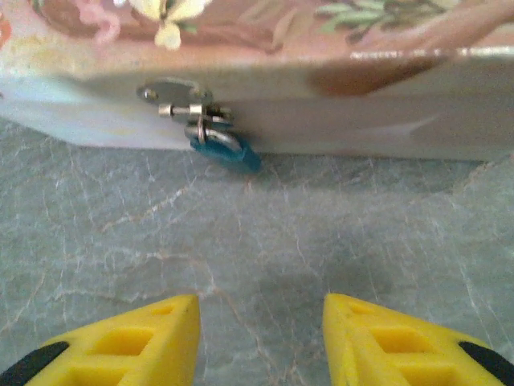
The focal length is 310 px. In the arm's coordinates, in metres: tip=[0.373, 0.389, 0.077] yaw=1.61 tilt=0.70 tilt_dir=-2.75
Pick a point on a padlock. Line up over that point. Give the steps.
Padlock: at (229, 149)
Spot straight below the gripper: (295, 288)
Gap right in the image ≈ -0.018 m
Gap up in the image ≈ 0.056 m
Image right, in the arm's axes = (cos(yaw), sin(yaw)) = (cos(1.61), sin(1.61)) = (-0.039, 0.999)
Image up, in the arm's axes = (-sin(yaw), cos(yaw)) = (-0.999, -0.039)
Move = gap right × image right + gap up × image up = -0.018 × (-0.039, 0.999) + 0.056 × (-0.999, -0.039) = (-0.055, -0.020) m
New position = tip + move = (0.373, 0.389) + (-0.055, -0.020) = (0.318, 0.369) m
Length of the move = √((-0.055)² + (-0.020)²) = 0.059 m
Lined up before moving (within 0.02 m)? 0.059 ≥ 0.02, so no
